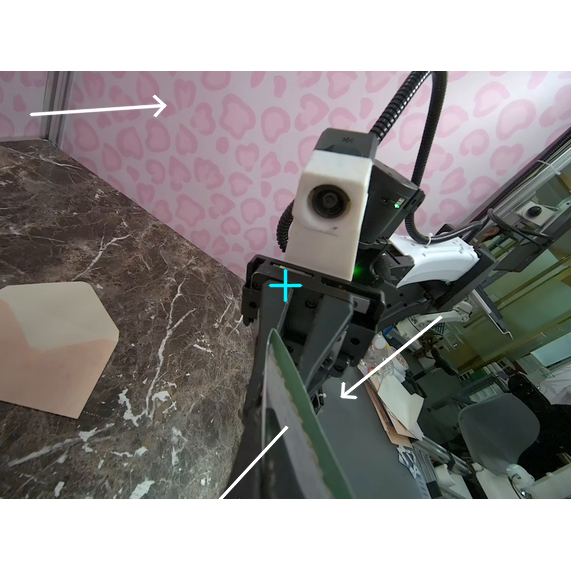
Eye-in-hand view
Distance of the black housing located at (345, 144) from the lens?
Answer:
12.6cm
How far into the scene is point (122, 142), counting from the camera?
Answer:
58.8cm
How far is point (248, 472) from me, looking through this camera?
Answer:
6.2cm
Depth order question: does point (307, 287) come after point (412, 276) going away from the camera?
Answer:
no
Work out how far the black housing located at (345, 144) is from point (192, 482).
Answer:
39.0cm
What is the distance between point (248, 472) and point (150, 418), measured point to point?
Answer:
33.7cm
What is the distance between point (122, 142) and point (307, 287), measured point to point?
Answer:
71.0cm
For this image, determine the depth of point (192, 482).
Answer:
30.5cm
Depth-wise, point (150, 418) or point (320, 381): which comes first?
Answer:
point (320, 381)
